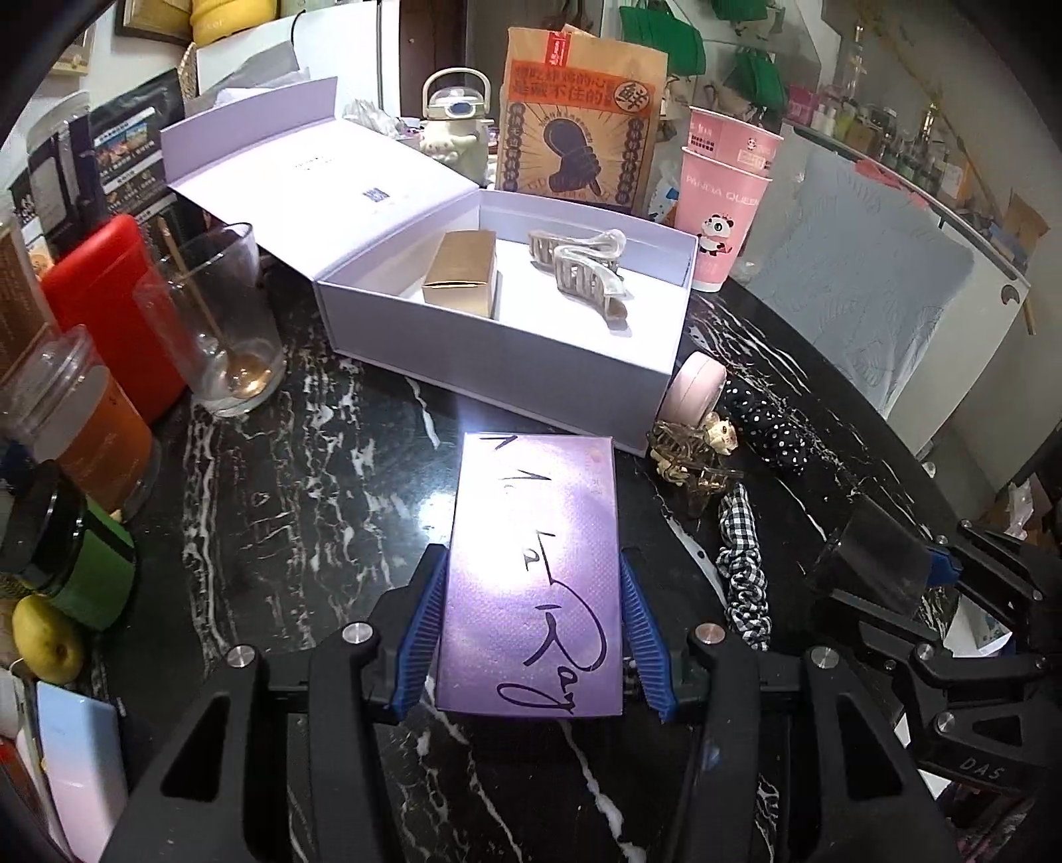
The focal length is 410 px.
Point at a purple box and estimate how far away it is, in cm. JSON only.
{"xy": [532, 621], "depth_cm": 10.1}
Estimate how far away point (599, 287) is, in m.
0.285
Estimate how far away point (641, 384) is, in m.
0.186
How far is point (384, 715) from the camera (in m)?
0.062
